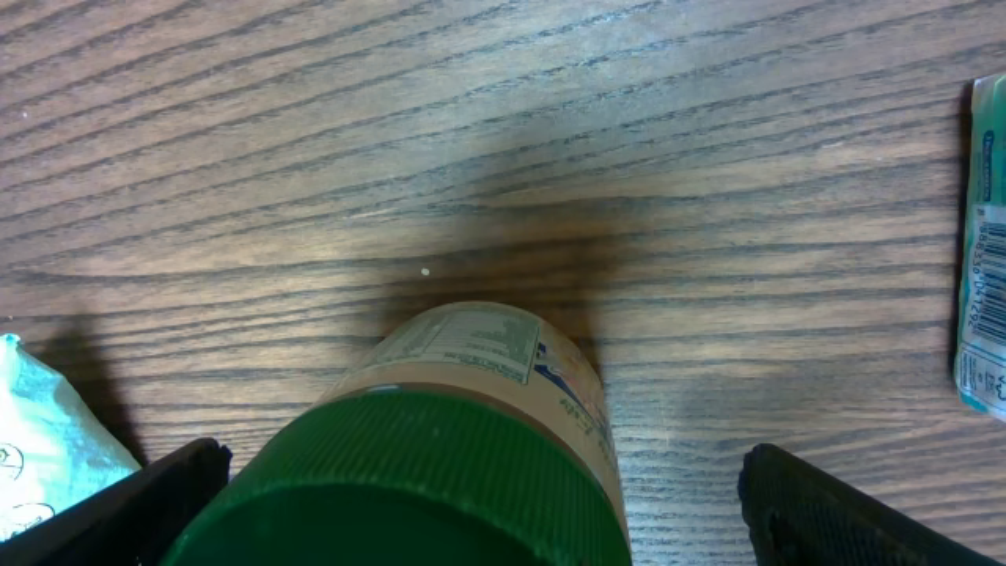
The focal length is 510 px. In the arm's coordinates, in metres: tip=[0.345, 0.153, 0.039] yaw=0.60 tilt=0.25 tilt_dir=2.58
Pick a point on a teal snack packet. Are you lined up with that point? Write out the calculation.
Teal snack packet: pixel (980, 363)
Where the gripper would land: (515, 374)
Gap right in the picture ≈ 0.106 m
Gap up in the picture ≈ 0.013 m
Picture right, in the arm's axes = (cos(yaw), sin(yaw)) = (cos(0.60), sin(0.60)) = (0.825, 0.565)
Picture up, in the arm's axes = (-sin(yaw), cos(yaw)) = (-0.565, 0.825)
Move = gap right · picture right + gap up · picture up = 0.106 · (0.825, 0.565) + 0.013 · (-0.565, 0.825) = (0.080, 0.071) m
New position = tip + move = (0.345, 0.153) + (0.080, 0.071) = (0.425, 0.224) m
Distance to move = √(0.080² + 0.071²) = 0.107 m
Lined up (within 0.02 m)? 0.107 ≥ 0.02, so no
